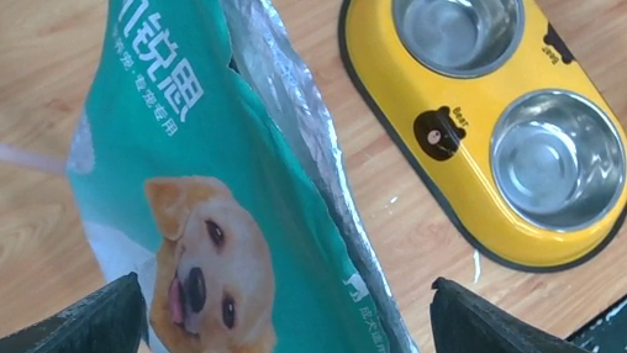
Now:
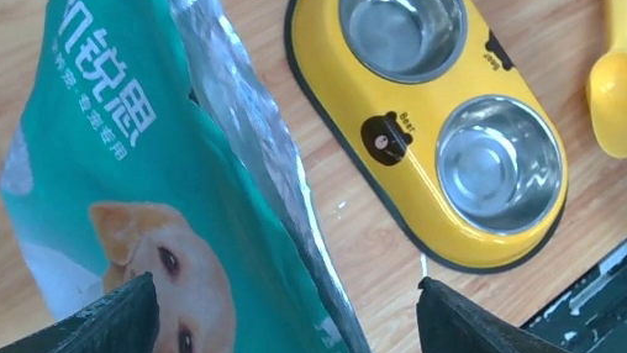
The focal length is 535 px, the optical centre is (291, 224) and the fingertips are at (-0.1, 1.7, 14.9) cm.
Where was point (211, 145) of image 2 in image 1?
[249, 110]
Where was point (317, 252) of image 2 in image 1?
[347, 211]
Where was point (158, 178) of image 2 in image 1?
[205, 151]
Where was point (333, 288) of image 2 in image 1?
[363, 247]
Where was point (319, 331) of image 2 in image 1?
[346, 286]
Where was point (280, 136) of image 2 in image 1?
[314, 102]
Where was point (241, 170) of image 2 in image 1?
[276, 134]
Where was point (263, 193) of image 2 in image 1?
[297, 155]
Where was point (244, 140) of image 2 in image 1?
[280, 106]
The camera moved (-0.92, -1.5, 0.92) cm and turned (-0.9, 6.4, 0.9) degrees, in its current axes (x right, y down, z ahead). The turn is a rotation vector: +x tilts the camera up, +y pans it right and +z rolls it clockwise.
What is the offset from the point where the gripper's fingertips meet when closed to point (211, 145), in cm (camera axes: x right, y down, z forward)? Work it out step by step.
In image 1: (249, 110)
Lens distortion: small
Corrected for the turn = (249, 110) rotated by (0.9, -6.4, -0.9) degrees = (186, 101)
Shift in y = 101 - 145 = -44 px
Pixels from centre = 101 - 224 = -123 px
Depth = (focal length · move down - pixels from centre · move ahead) / shift = (535 · (-1.5) - (-123) · 0.92) / (-44) = (-802.5 - (-113.16)) / (-44) = -689.34 / (-44) = 15.7 cm
Right of the camera = (x - centre x) · depth / focal length = (211 - 291) · 15.7 / 535 = -2.3 cm
Down from the camera = (y - centre y) · depth / focal length = (145 - 224) · 15.7 / 535 = -2.3 cm
Offset = (right, down, depth) - fingertips = (-2.3, -2.3, 15.7) - (-0.1, 1.7, 14.9) = (-2.2, -4.0, 0.8) cm
Would the fingertips close on that exact spot? no
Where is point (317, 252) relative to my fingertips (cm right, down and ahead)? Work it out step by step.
In image 1: (347, 211)
Lens distortion: small
Corrected for the turn = (347, 211) rotated by (0.9, -6.4, -0.9) degrees = (287, 202)
Shift in y = 202 - 252 = -50 px
Pixels from centre = 202 - 224 = -22 px
Depth = (focal length · move down - pixels from centre · move ahead) / shift = (535 · (-1.5) - (-22) · 0.92) / (-50) = (-802.5 - (-20.24)) / (-50) = -782.26 / (-50) = 15.6 cm
Right of the camera = (x - centre x) · depth / focal length = (317 - 291) · 15.6 / 535 = 0.8 cm
Down from the camera = (y - centre y) · depth / focal length = (252 - 224) · 15.6 / 535 = 0.8 cm
Offset = (right, down, depth) - fingertips = (0.8, 0.8, 15.6) - (-0.1, 1.7, 14.9) = (0.9, -0.9, 0.7) cm
Would the fingertips close on that exact spot? maybe
